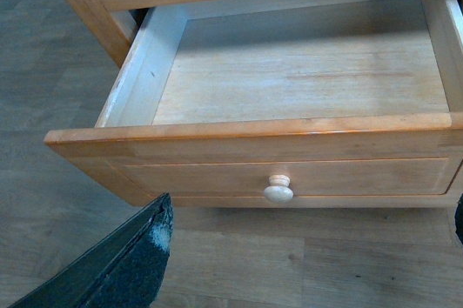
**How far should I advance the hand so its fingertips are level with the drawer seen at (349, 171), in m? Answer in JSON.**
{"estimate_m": 0.144}

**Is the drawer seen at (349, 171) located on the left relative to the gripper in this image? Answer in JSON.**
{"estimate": false}

